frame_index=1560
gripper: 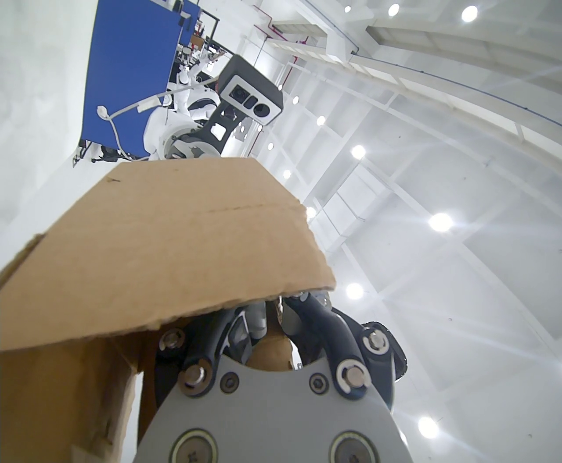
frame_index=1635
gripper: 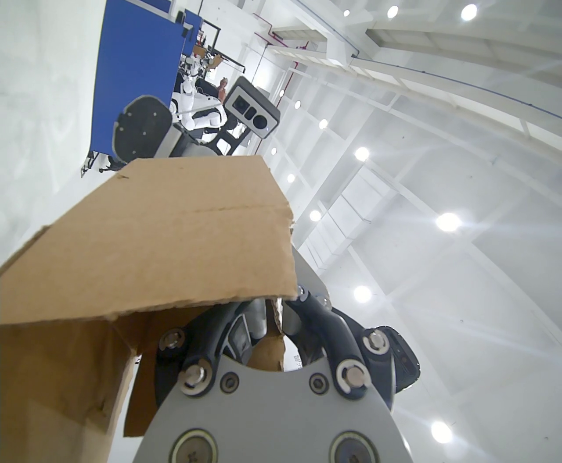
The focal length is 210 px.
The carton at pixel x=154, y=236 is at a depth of 0.06 meters.
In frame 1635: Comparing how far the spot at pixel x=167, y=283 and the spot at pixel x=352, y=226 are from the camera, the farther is the spot at pixel x=352, y=226.
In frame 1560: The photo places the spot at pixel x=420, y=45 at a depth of 4.56 meters.
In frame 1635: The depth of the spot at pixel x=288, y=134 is 9.40 meters.
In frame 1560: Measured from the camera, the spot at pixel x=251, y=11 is 7.17 meters away.
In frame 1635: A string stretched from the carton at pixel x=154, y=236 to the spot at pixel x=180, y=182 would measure 0.04 meters.
